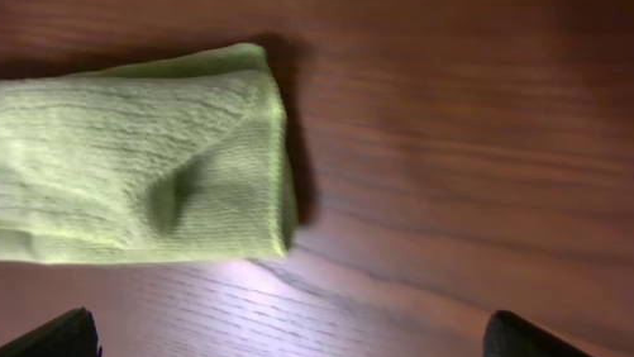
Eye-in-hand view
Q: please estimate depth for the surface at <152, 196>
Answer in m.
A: 0.177 meters
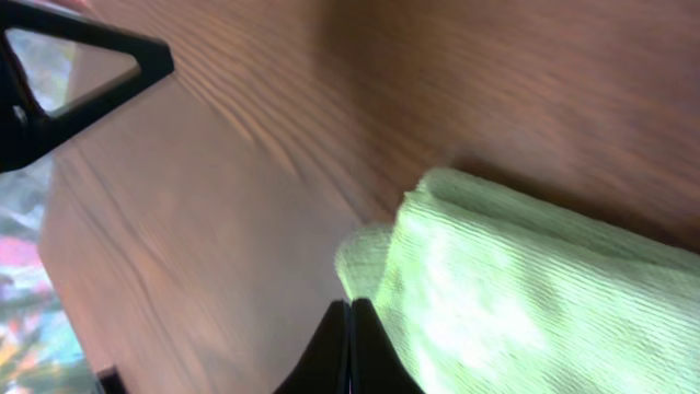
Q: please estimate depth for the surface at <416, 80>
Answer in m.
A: 0.222 meters
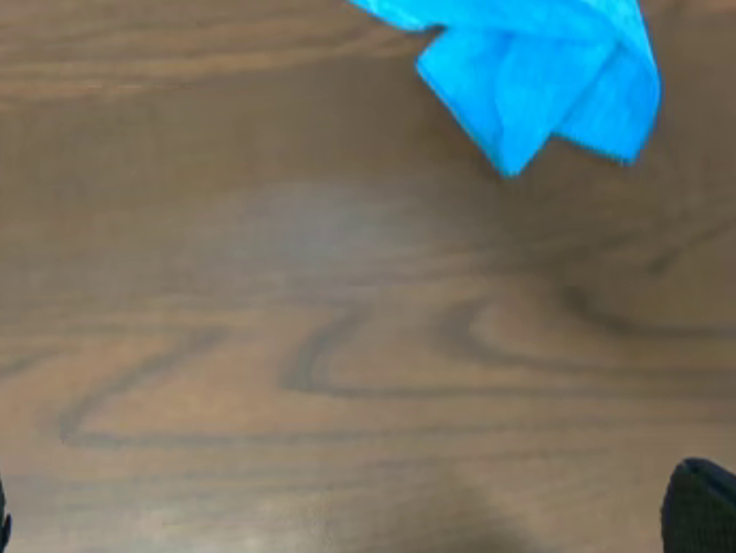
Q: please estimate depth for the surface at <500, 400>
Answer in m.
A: 0.399 meters
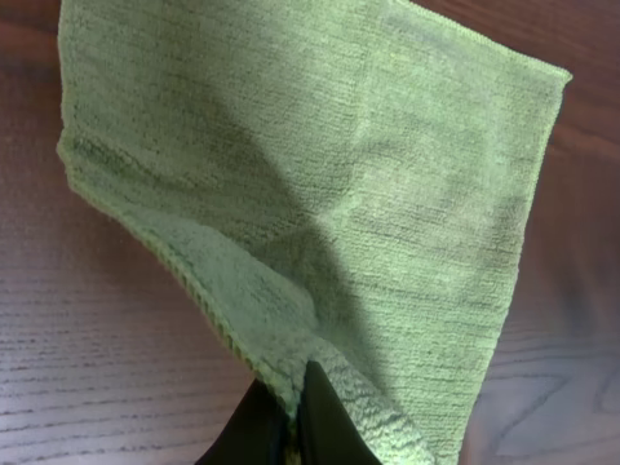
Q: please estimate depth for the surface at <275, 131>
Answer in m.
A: 0.212 meters
